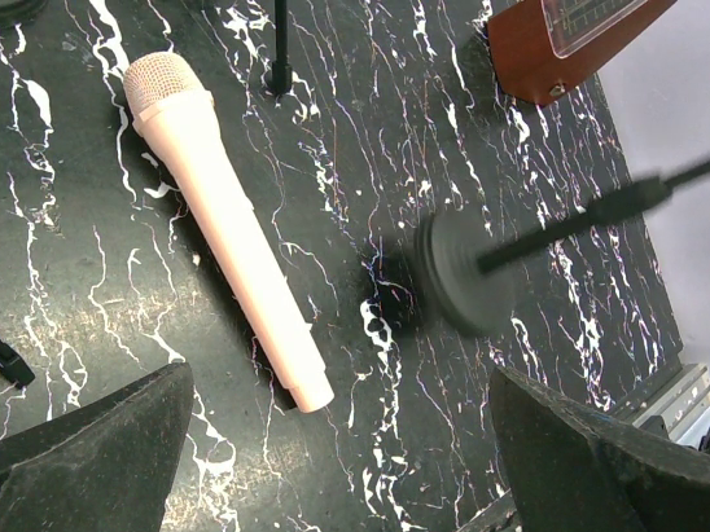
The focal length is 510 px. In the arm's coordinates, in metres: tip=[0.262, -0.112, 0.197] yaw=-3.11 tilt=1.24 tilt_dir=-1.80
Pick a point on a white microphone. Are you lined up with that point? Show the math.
White microphone: at (170, 102)
Spot straight below the gripper: (153, 414)
Gap right in the image: about -0.024 m (as if seen from straight overhead; perspective puts the point's pixel right of the landing spot)
Gap up in the image: about 0.168 m
Image right, in the arm's axes = (cos(yaw), sin(yaw)) = (cos(-3.11), sin(-3.11)) = (-1.000, -0.032)
Image up, in the arm's axes = (-sin(yaw), cos(yaw)) = (0.032, -1.000)
Move = gap right * image right + gap up * image up = -0.024 * (-1.000, -0.032) + 0.168 * (0.032, -1.000) = (0.029, -0.167) m
New position = tip + move = (0.262, -0.112) + (0.029, -0.167) = (0.291, -0.279) m
Length of the move = sqrt(0.029^2 + (-0.167)^2) = 0.169 m
Lined up (within 0.02 m)? 0.169 >= 0.02, so no
